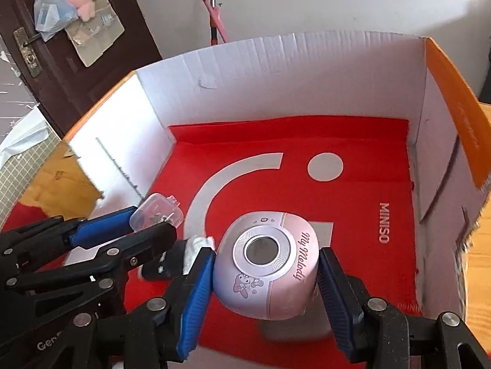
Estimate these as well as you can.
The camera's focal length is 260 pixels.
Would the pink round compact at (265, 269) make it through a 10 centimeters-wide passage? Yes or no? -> yes
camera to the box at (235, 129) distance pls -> 26.1 centimeters
